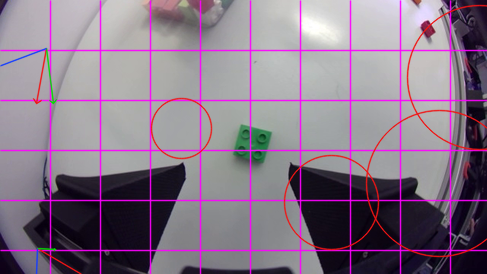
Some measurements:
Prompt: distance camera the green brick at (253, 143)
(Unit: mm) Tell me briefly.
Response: About 165 mm.

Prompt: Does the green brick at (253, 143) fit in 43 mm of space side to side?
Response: Yes

